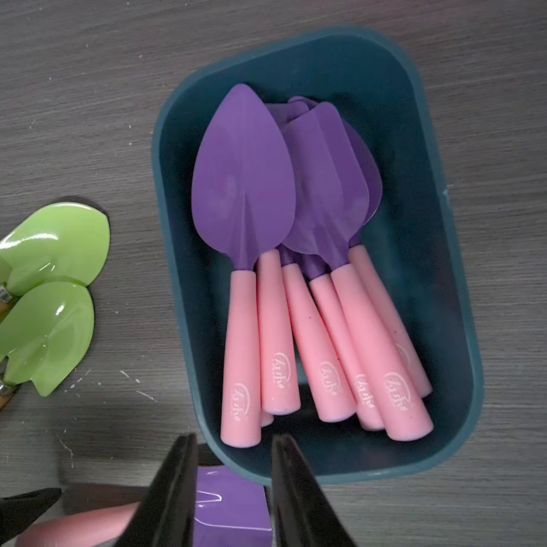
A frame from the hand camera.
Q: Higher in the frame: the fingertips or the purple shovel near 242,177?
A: the purple shovel near 242,177
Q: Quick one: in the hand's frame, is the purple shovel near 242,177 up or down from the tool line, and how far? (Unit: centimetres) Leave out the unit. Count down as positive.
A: -5.0
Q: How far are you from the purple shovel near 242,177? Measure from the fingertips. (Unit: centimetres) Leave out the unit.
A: 16.3
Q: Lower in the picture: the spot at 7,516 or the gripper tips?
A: the spot at 7,516
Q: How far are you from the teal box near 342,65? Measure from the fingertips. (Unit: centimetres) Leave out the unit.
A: 20.8
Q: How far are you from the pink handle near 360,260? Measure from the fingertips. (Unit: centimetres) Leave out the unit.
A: 15.7
